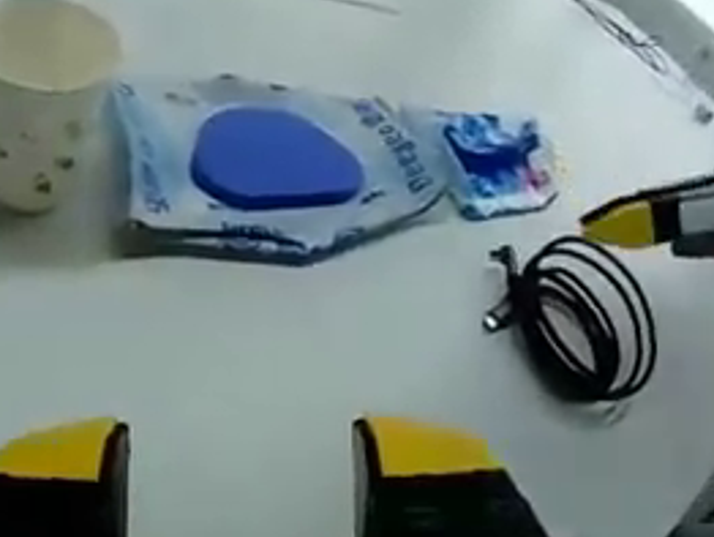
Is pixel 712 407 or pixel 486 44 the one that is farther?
pixel 486 44

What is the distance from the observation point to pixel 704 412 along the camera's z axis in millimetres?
397

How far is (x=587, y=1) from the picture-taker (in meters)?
1.516

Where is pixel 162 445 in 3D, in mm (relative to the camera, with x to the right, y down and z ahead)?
(-70, 69, 201)

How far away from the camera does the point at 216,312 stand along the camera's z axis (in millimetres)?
251

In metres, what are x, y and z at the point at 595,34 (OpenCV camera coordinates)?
(0.573, -0.505, 1.175)

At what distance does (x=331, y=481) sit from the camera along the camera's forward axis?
22.6cm

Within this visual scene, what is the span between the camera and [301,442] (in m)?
0.232

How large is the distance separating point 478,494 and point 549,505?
0.212 meters

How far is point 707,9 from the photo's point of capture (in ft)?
6.704

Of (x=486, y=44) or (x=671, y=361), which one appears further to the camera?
(x=486, y=44)

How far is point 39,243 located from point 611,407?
13.46 inches

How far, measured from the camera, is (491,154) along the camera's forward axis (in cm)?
41.9

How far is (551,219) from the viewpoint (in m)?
0.459

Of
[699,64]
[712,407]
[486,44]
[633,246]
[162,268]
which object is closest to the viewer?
[162,268]

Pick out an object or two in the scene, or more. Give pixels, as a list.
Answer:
- coiled black cable [581, 314]

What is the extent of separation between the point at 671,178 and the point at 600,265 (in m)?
0.413

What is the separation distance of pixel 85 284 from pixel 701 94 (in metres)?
1.852
